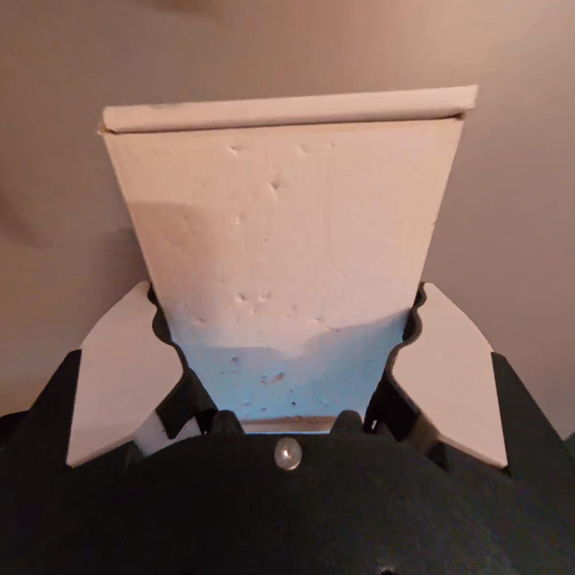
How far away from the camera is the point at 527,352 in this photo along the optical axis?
0.602 ft

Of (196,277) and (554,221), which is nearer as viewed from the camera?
(196,277)

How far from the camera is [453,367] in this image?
73 mm

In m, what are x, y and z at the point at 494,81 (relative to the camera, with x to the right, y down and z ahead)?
(0.091, -0.090, 0.106)

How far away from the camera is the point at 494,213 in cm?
13.4

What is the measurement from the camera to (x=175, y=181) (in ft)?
0.247

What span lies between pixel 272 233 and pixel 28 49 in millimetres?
130

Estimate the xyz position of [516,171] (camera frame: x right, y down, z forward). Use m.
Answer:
(0.117, -0.059, 0.123)

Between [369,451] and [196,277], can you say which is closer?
[369,451]

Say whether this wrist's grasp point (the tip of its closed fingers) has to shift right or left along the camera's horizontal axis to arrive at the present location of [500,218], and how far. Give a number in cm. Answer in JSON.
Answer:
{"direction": "right", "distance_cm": 11.9}

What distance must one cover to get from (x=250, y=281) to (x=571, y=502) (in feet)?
0.311

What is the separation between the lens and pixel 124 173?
7.4 cm

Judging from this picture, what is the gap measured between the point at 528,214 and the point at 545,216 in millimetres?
10

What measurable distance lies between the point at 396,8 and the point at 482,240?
118 millimetres

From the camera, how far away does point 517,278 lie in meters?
0.153

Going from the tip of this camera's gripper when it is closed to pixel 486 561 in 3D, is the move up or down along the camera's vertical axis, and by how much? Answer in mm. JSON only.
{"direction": "down", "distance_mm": 51}

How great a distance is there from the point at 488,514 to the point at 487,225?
142 millimetres

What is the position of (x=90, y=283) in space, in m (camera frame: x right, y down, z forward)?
(-0.126, -0.002, 0.154)

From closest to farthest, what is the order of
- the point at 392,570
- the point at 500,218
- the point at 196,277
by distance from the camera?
1. the point at 392,570
2. the point at 196,277
3. the point at 500,218

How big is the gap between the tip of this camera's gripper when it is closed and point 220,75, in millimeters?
97

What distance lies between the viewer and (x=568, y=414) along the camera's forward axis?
0.727 ft

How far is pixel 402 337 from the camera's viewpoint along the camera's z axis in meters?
0.109

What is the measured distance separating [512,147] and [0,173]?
256 millimetres

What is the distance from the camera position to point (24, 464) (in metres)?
0.051

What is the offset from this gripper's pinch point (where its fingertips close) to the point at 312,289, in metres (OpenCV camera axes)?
(0.010, 0.009, -0.049)

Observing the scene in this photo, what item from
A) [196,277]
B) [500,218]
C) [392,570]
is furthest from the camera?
[500,218]

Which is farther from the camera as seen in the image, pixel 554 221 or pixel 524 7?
pixel 554 221
